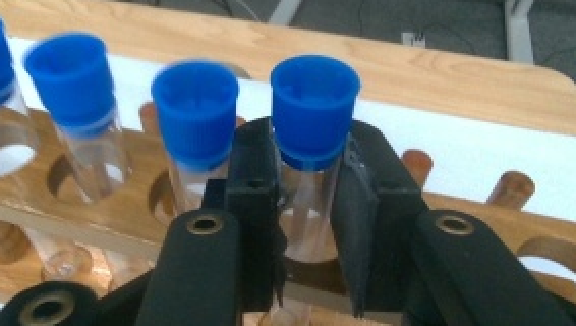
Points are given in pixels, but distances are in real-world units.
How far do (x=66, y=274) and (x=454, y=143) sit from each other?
8.09 inches

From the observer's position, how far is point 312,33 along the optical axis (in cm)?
35.2

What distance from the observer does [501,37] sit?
57.94 inches

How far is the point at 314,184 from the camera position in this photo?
0.08m

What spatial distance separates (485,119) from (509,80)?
0.05 metres

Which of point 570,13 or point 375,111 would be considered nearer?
point 375,111

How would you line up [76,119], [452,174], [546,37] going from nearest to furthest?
[76,119] < [452,174] < [546,37]

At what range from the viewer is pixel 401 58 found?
335 mm

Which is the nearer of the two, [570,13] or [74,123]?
[74,123]

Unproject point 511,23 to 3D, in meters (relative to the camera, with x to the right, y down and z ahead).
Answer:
(0.724, -0.454, 1.448)

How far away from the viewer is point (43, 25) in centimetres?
34.8

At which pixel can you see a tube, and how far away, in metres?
(310, 155), 0.073 metres

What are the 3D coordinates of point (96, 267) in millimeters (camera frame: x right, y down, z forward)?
(-76, 41, 172)

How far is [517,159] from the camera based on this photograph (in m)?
0.25

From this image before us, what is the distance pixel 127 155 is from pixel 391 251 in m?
0.07

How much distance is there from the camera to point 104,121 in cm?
9.6

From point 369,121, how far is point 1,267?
0.650 ft

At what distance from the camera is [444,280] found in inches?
2.48
